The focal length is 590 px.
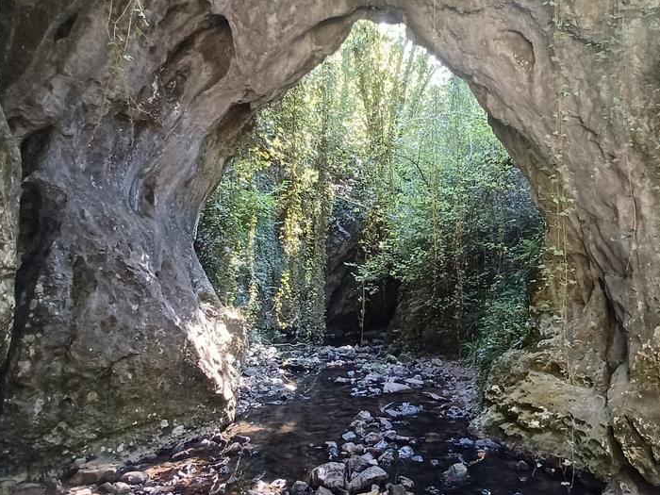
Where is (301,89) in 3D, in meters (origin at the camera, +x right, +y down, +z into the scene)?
(-0.51, -2.95, 10.94)

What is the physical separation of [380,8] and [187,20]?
2369mm

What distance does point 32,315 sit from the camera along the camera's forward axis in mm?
5517

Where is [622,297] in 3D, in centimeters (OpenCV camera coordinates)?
(279, 48, 532)

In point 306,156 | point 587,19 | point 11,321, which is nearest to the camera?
point 11,321

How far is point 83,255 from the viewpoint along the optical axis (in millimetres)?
5958

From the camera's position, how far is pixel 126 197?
23.2ft

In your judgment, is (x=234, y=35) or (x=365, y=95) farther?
(x=365, y=95)

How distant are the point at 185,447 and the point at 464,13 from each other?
18.2 feet

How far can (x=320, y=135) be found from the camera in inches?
479

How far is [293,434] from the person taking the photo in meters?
6.71

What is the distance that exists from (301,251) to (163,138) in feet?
17.4

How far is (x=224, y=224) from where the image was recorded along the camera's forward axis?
10.5 meters

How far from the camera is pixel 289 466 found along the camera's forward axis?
576 cm

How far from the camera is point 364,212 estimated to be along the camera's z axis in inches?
574

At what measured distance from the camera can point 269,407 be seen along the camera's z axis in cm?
777

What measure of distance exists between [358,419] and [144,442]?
2.44 meters

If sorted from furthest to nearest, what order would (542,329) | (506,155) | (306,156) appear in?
(306,156) > (506,155) > (542,329)

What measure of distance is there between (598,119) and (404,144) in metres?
8.03

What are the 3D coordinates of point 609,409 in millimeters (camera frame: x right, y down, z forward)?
(2536, 1471, 5122)

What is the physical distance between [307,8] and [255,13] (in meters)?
0.66

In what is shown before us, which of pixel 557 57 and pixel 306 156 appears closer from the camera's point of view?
pixel 557 57
